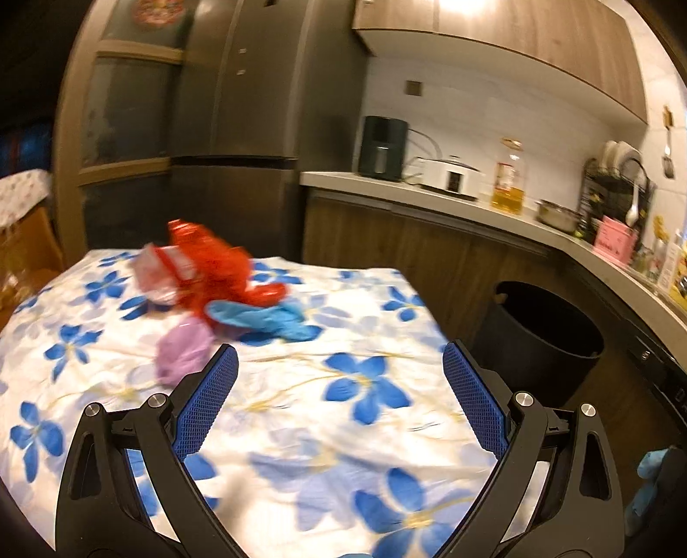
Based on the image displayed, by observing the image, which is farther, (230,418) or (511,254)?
(511,254)

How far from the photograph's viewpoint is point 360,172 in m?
1.142

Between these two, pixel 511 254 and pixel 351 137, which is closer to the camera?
pixel 511 254

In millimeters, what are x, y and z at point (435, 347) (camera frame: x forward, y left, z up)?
(347, -129, -97)

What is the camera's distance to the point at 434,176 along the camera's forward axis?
993mm

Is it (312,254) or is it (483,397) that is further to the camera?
(312,254)

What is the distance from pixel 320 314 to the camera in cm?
36.8

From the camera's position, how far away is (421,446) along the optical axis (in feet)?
0.636

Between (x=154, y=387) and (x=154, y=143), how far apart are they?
133.0 centimetres

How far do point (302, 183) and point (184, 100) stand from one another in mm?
752

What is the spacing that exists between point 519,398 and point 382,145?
3.860 feet

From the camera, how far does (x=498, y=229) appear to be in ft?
2.476

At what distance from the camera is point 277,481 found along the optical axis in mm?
152

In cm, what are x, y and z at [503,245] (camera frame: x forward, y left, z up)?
(76.4, -53.8, 10.9)

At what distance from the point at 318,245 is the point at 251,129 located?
51.5 centimetres

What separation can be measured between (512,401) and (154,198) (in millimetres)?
1467

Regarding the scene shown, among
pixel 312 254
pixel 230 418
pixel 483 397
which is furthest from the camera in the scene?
pixel 312 254

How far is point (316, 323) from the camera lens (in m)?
0.343

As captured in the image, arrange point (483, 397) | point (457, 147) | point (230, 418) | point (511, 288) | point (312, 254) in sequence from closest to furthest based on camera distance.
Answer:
point (483, 397), point (230, 418), point (511, 288), point (312, 254), point (457, 147)

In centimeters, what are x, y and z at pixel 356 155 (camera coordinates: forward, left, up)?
(136.2, -7.4, 68.7)

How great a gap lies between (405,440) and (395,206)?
0.773 metres

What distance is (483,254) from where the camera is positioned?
2.631 feet

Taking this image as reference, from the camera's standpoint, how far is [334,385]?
0.248 metres
